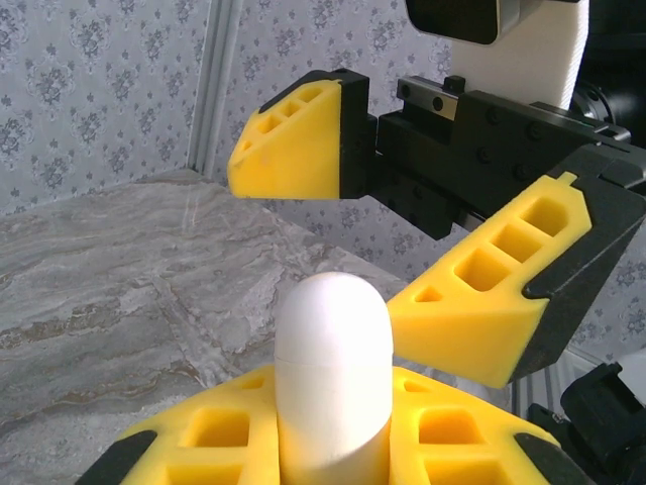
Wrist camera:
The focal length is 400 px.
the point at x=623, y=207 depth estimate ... 10 centimetres
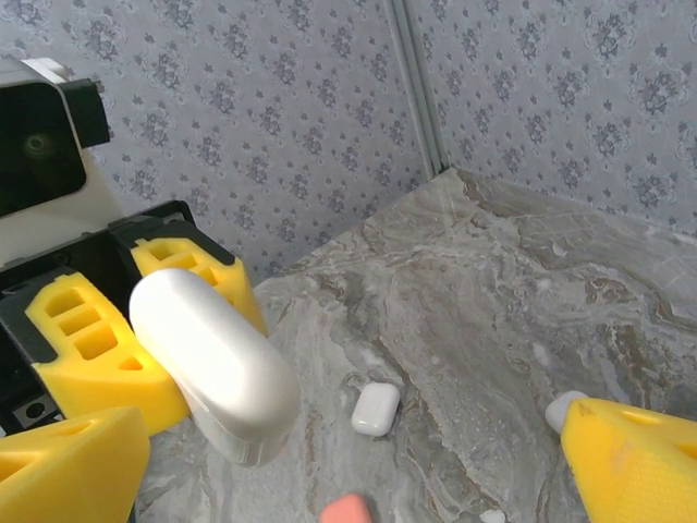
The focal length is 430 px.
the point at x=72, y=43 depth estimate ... 56 centimetres
